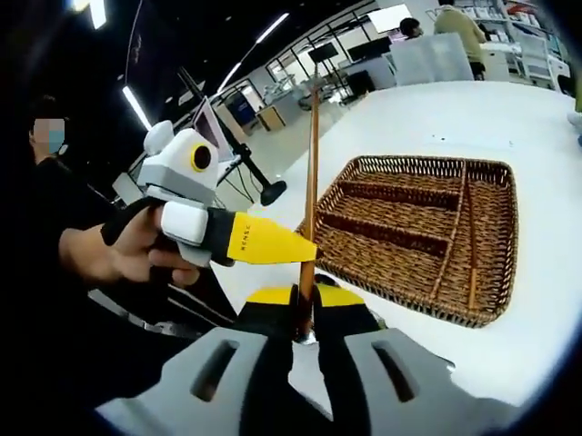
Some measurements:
Camera distance of the spot at pixel (296, 109)?
4980 mm.
What's the spatial distance between the spot at pixel (298, 211) and the spot at pixel (247, 94)?
6366 mm.
As seen in the photo, which lies farther from the camera: the spot at pixel (325, 300) or the spot at pixel (227, 96)?
The spot at pixel (227, 96).
Let me know the depth of the spot at pixel (298, 211).
478 mm.
Pick the farther one: the spot at pixel (399, 314) or the spot at pixel (143, 229).
The spot at pixel (399, 314).
What's the distance from my viewpoint to the spot at pixel (247, 94)?
5434 mm.
distance from the spot at pixel (399, 314) to the spot at pixel (227, 96)?
6603 mm.
